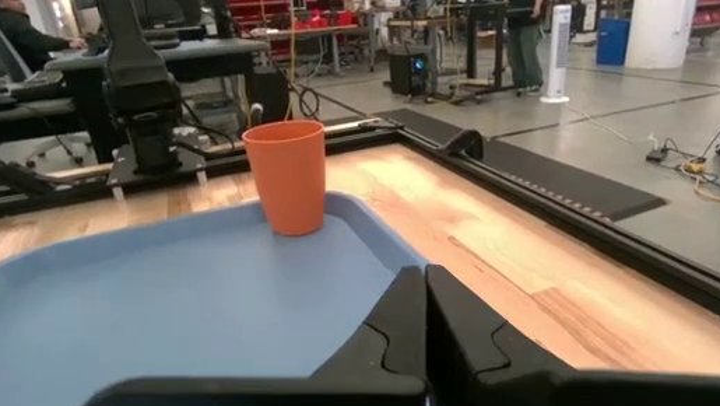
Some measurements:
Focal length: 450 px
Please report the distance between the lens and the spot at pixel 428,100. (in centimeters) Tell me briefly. Around 460.1 cm.
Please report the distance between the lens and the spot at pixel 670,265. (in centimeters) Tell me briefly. Around 38.0 cm.
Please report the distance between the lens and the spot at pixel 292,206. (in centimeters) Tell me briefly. Around 47.7 cm.
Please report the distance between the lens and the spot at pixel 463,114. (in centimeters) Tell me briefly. Around 437.0 cm.
